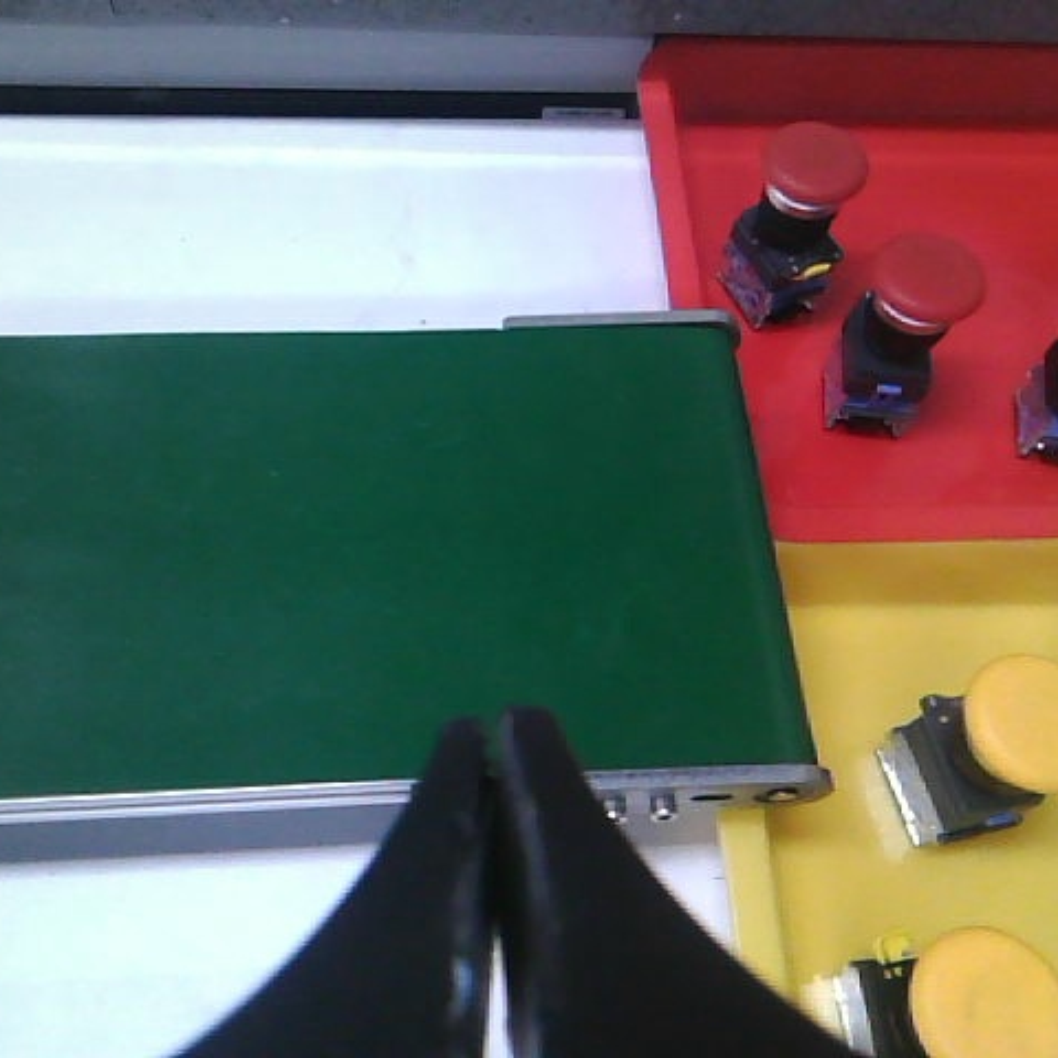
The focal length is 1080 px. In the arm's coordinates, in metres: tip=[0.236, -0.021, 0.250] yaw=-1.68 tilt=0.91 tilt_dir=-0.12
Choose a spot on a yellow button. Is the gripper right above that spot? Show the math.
Yellow button: pixel (984, 992)
Where the gripper would land: (501, 1043)
Error right in the picture ≈ 0.113 m
Error up in the picture ≈ 0.003 m
Picture right, in the arm's axes = (cos(yaw), sin(yaw)) = (cos(-1.68), sin(-1.68)) = (-0.109, -0.994)
Picture up, in the arm's axes = (-sin(yaw), cos(yaw)) = (0.994, -0.109)
Move = error right × picture right + error up × picture up = 0.113 × (-0.109, -0.994) + 0.003 × (0.994, -0.109) = (-0.009, -0.113) m
Target = tip + move = (0.236, -0.021) + (-0.009, -0.113) = (0.227, -0.134) m
Distance to move = √((-0.009)² + (-0.113)²) = 0.113 m
Lined up (within 0.02 m)? 0.113 ≥ 0.02, so no
